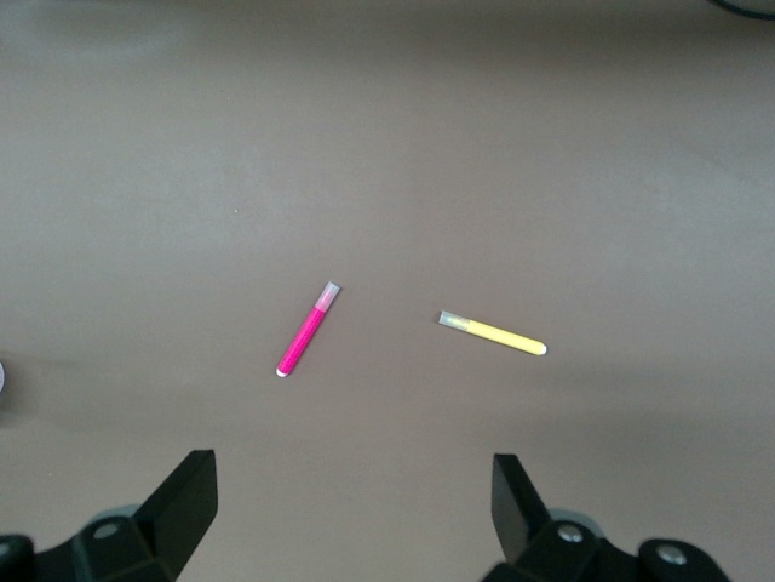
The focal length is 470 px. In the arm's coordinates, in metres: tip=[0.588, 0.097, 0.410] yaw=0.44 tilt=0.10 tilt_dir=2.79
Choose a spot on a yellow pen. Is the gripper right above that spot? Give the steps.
Yellow pen: pixel (451, 320)
Spot straight below the gripper: (402, 325)
Gap right in the image ≈ 0.058 m
Gap up in the image ≈ 0.007 m
Image right, in the arm's axes = (cos(yaw), sin(yaw)) = (cos(0.44), sin(0.44)) = (0.905, 0.426)
Image up, in the arm's axes = (-sin(yaw), cos(yaw)) = (-0.426, 0.905)
Move = gap right × image right + gap up × image up = 0.058 × (0.905, 0.426) + 0.007 × (-0.426, 0.905) = (0.050, 0.031) m
New position = tip + move = (0.588, 0.097) + (0.050, 0.031) = (0.638, 0.128) m
Distance to move = √(0.050² + 0.031²) = 0.059 m
Lined up (within 0.02 m)? 0.059 ≥ 0.02, so no
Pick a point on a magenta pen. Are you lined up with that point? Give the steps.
Magenta pen: pixel (316, 315)
Spot straight below the gripper: (402, 325)
Gap right in the image ≈ -0.105 m
Gap up in the image ≈ 0.015 m
Image right, in the arm's axes = (cos(yaw), sin(yaw)) = (cos(0.44), sin(0.44)) = (0.905, 0.426)
Image up, in the arm's axes = (-sin(yaw), cos(yaw)) = (-0.426, 0.905)
Move = gap right × image right + gap up × image up = -0.105 × (0.905, 0.426) + 0.015 × (-0.426, 0.905) = (-0.101, -0.031) m
New position = tip + move = (0.588, 0.097) + (-0.101, -0.031) = (0.487, 0.066) m
Distance to move = √((-0.101)² + (-0.031)²) = 0.106 m
Lined up (within 0.02 m)? 0.106 ≥ 0.02, so no
